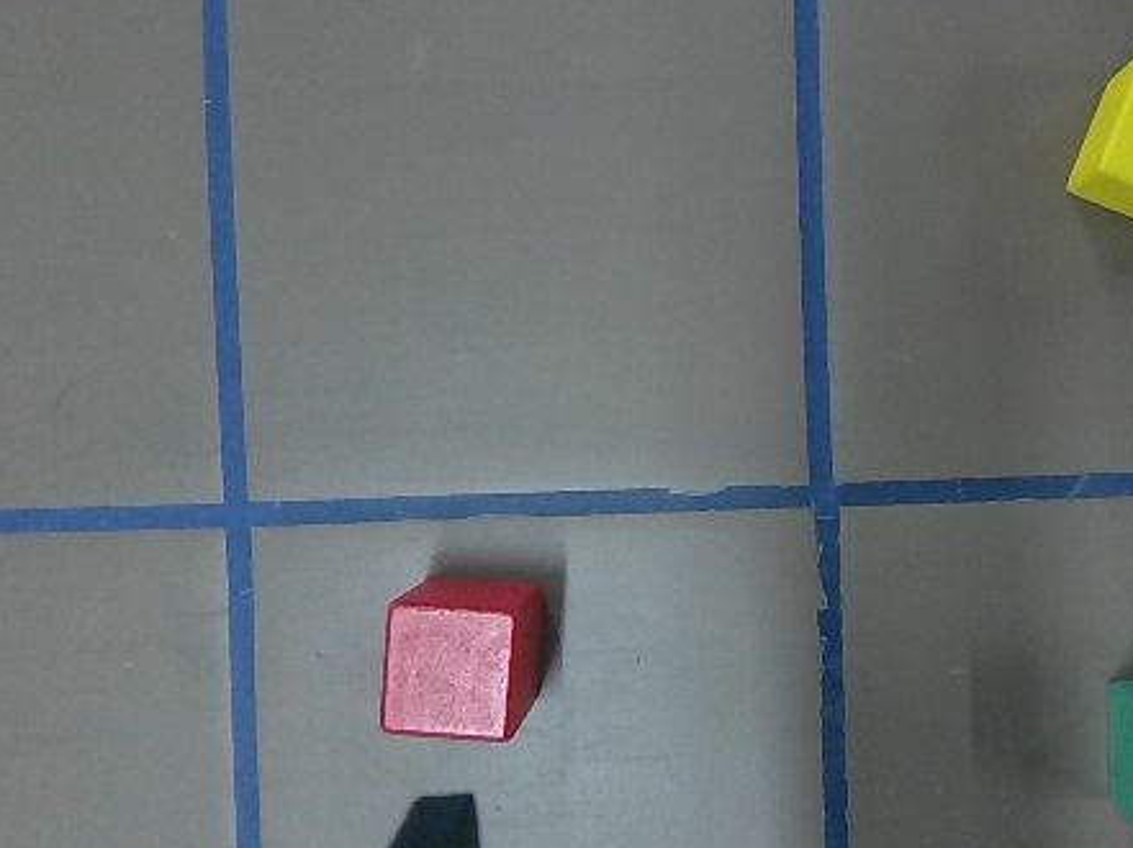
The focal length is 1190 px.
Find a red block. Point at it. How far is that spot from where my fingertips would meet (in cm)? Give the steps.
Where the fingertips would meet: at (834, 815), depth: about 16.0 cm
Red block: at (463, 638), depth: about 43.6 cm
Forward = object depth - fingertip depth = 43.6 - 16.0 = 27.6 cm
Right of the fingertips: about -11.4 cm
Down from the fingertips: about 3.4 cm
Distance = sqrt(forward^2 + right^2 + down^2) = sqrt(27.6^2 + (-11.4)^2 + 3.4^2) = 30.1 cm
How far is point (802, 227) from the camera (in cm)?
48.2
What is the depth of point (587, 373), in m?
0.48
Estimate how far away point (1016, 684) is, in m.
0.48
